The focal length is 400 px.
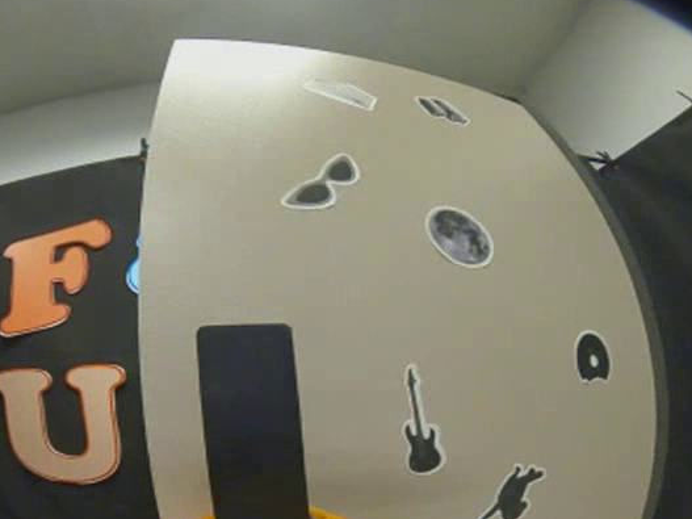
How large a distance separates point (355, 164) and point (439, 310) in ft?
0.337

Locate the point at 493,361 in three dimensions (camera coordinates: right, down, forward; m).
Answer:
(0.081, 0.055, 0.196)

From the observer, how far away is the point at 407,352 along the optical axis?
183 millimetres

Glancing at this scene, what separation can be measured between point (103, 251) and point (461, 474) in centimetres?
81.4

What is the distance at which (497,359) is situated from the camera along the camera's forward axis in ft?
0.647

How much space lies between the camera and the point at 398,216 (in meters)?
0.217

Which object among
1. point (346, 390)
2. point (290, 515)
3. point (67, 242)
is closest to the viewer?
point (290, 515)

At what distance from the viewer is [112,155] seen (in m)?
0.919

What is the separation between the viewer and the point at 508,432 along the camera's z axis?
18.2 centimetres

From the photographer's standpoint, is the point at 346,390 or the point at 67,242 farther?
the point at 67,242

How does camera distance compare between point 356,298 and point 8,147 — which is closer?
point 356,298

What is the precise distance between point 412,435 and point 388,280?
0.085 m

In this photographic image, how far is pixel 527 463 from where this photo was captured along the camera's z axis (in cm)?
17.8

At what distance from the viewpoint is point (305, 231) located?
195mm

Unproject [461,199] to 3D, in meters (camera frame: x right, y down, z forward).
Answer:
(0.073, -0.047, 0.238)

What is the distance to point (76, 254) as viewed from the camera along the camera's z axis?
2.312ft

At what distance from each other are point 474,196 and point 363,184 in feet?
0.249
